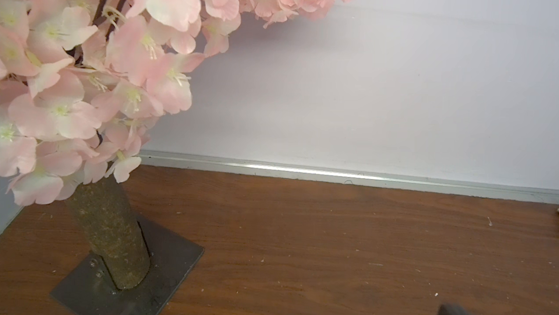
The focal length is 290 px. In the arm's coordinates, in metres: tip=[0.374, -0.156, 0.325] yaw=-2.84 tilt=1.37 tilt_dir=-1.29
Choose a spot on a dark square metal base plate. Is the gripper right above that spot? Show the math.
Dark square metal base plate: pixel (85, 291)
Going straight down, the gripper lands: below the image
Error right in the image ≈ -0.235 m
Error up in the image ≈ 0.137 m
Image right, in the arm's axes = (cos(yaw), sin(yaw)) = (cos(-2.84), sin(-2.84)) = (-0.955, -0.297)
Image up, in the arm's axes = (-sin(yaw), cos(yaw)) = (0.297, -0.955)
Move = error right × image right + error up × image up = -0.235 × (-0.955, -0.297) + 0.137 × (0.297, -0.955) = (0.265, -0.061) m
New position = tip + move = (0.374, -0.156) + (0.265, -0.061) = (0.639, -0.217) m
Length of the move = √(0.265² + (-0.061)²) = 0.272 m
Lined up (within 0.02 m)? 0.272 ≥ 0.02, so no
